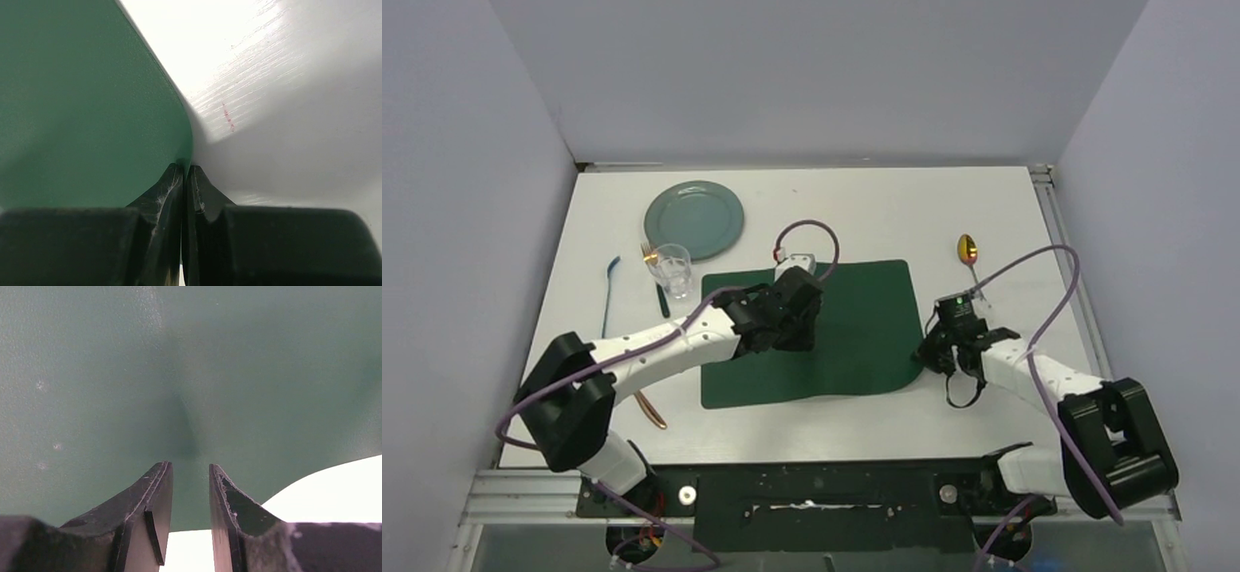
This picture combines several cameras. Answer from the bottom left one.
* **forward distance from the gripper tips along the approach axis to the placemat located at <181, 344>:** 0.101 metres
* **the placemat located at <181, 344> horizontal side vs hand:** left
